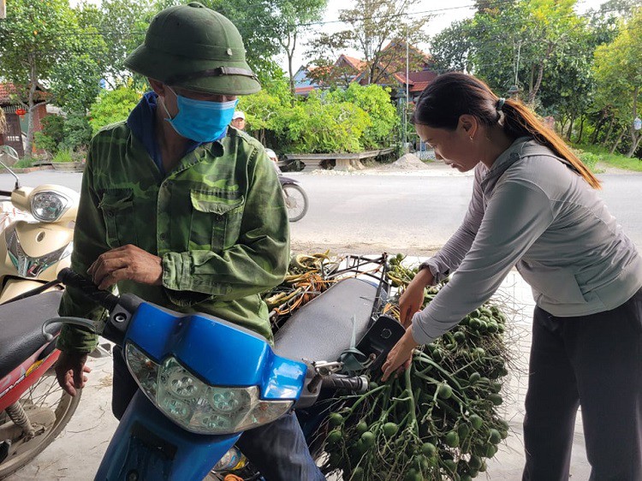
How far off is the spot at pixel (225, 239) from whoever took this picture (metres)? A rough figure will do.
1.8
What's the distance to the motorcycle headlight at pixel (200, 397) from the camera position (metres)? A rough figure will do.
1.4
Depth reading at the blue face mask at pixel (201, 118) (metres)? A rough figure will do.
1.8
